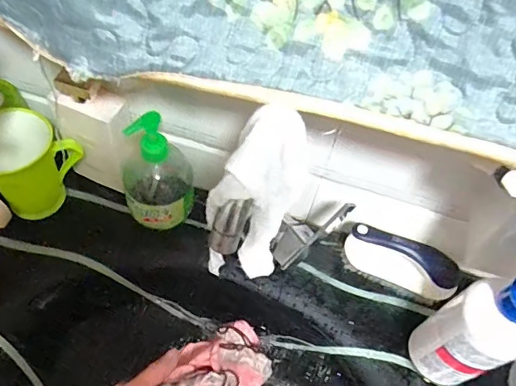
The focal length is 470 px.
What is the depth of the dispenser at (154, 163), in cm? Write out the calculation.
Opposite edges: (146, 112), (167, 229)
True size ≈ 13.9 cm
Apparent size = √((167 − 146)² + (229 − 112)²) = 119 px
Depth = focal length × true size ÷ apparent size = 470 × 13.9 ÷ 119 = 54.9 cm
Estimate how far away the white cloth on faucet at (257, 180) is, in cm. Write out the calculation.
Opposite edges: (282, 105), (218, 275)
True size ≈ 15.1 cm
Apparent size = √((282 − 218)² + (275 − 105)²) = 182 px
Depth = focal length × true size ÷ apparent size = 470 × 15.1 ÷ 182 = 39.0 cm
